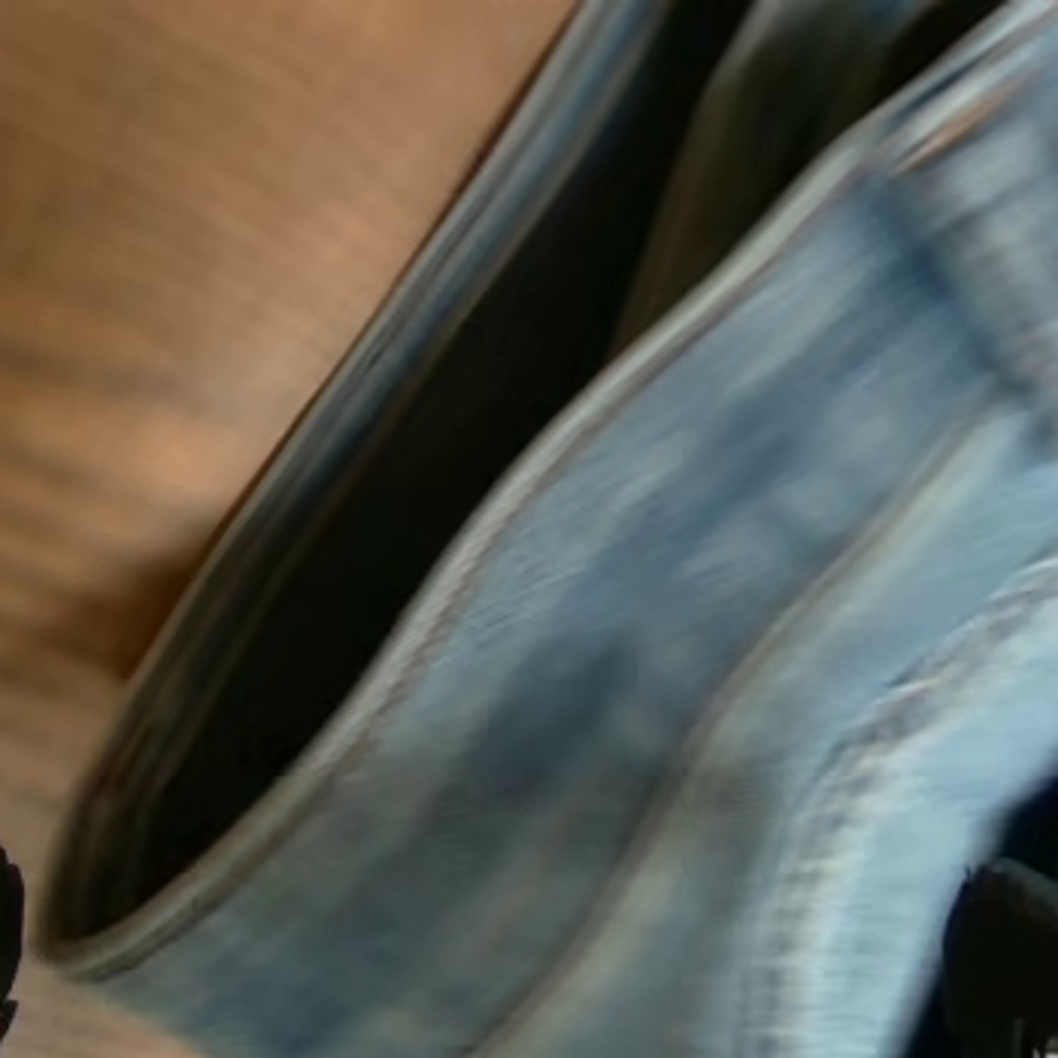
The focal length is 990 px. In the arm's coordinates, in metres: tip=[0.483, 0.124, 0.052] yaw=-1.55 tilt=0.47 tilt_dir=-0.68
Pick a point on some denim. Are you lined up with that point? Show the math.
Denim: at (841, 535)
Spot straight below the gripper: (473, 886)
Offset right in the image ≈ 0.046 m
Offset up in the image ≈ 0.033 m
Image right, in the arm's axes = (cos(yaw), sin(yaw)) = (cos(-1.55), sin(-1.55)) = (0.021, -1.000)
Image up, in the arm's axes = (-sin(yaw), cos(yaw)) = (1.000, 0.021)
Move = offset right * image right + offset up * image up = 0.046 * (0.021, -1.000) + 0.033 * (1.000, 0.021) = (0.034, -0.045) m
Target = tip + move = (0.483, 0.124) + (0.034, -0.045) = (0.517, 0.079) m
Distance to move = sqrt(0.034^2 + (-0.045)^2) = 0.056 m
Lined up (within 0.02 m)? 0.056 >= 0.02, so no
